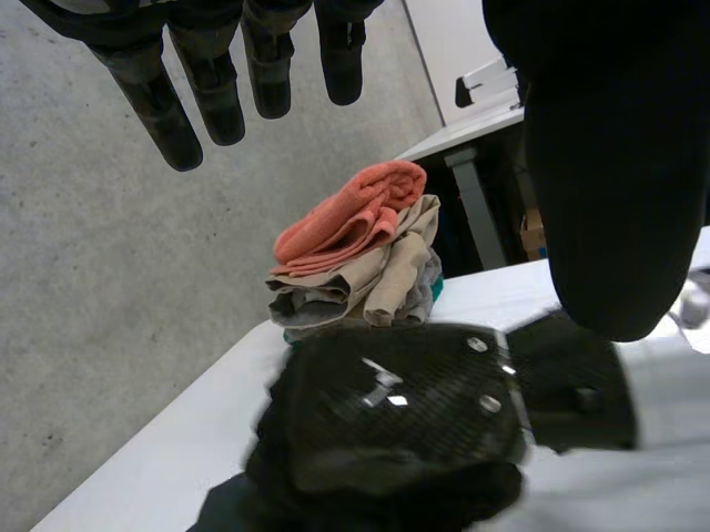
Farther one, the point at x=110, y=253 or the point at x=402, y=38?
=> the point at x=402, y=38
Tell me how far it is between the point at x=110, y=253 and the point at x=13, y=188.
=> 151 mm
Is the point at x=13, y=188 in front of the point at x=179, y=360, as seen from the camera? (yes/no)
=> yes
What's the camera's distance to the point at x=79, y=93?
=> 697 mm
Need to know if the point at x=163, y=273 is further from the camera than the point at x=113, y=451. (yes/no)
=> yes
